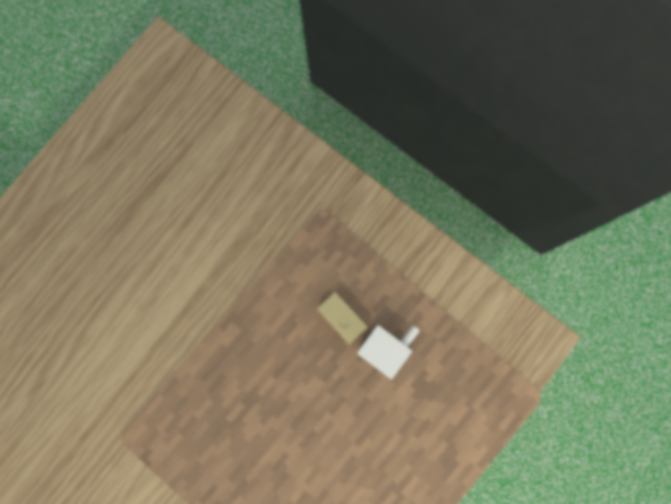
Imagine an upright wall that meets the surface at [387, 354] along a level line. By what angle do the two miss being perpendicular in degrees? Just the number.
0

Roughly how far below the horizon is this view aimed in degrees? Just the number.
80

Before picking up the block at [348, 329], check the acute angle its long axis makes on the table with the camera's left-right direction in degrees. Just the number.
47

